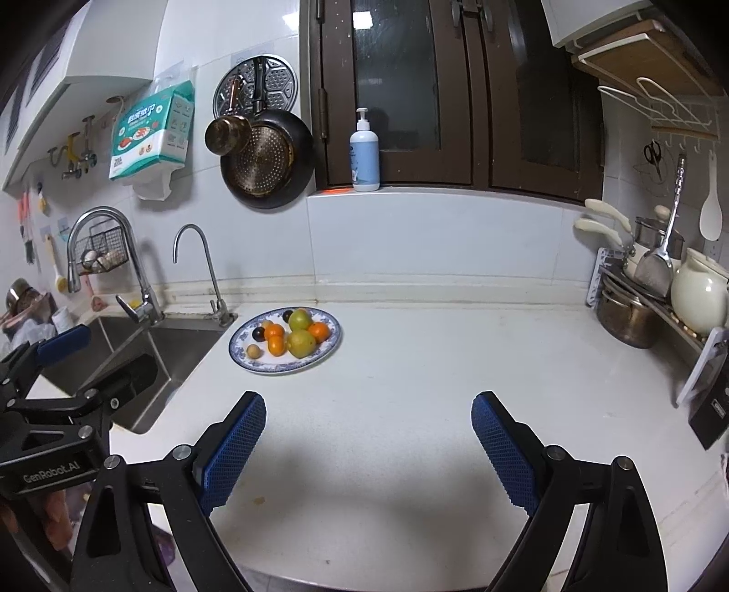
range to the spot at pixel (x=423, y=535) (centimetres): 21
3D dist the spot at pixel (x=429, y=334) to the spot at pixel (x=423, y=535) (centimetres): 37
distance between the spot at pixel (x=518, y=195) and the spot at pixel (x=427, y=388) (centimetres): 50
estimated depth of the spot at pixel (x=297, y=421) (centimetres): 36
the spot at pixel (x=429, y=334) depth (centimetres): 53
